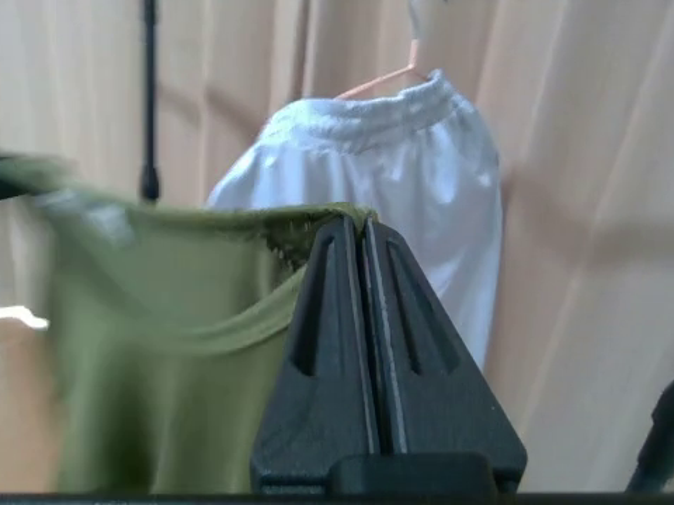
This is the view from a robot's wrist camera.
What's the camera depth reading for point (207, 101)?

Roughly 28.2 inches.

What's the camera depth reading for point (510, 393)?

Roughly 26.8 inches.

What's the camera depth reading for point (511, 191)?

Roughly 23.1 inches.

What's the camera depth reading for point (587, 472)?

Roughly 25.6 inches.

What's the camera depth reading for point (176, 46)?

Roughly 28.1 inches.

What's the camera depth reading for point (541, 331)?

Roughly 24.7 inches.

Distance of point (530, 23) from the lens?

Looks like 20.1 inches.

